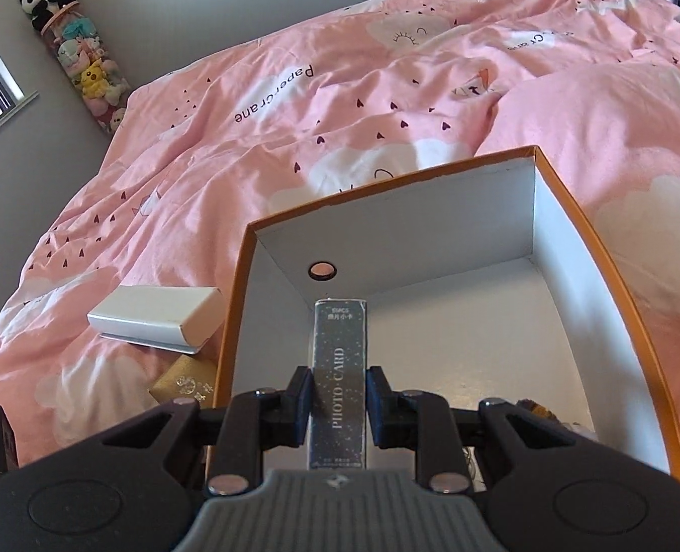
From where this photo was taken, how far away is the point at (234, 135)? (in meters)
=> 0.625
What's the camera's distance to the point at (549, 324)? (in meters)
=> 0.260
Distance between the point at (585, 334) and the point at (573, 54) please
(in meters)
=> 0.550
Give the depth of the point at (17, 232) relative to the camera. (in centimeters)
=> 116.6
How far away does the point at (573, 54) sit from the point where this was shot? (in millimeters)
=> 472
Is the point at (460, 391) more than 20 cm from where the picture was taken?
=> Yes.
